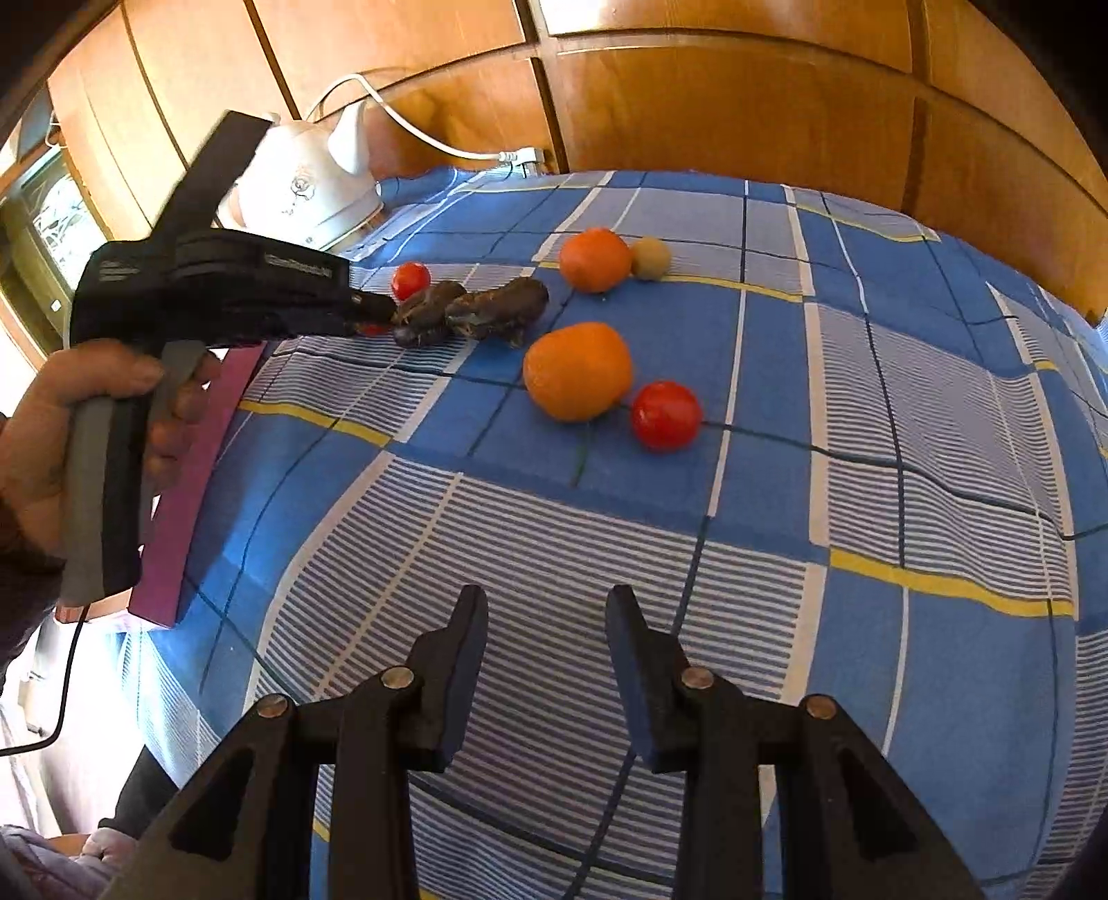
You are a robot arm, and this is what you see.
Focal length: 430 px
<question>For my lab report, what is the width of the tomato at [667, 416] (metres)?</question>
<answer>0.027 metres</answer>
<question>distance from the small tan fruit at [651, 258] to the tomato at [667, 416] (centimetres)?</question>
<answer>12.5 centimetres</answer>
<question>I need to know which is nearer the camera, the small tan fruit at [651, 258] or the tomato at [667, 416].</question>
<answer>The tomato</answer>
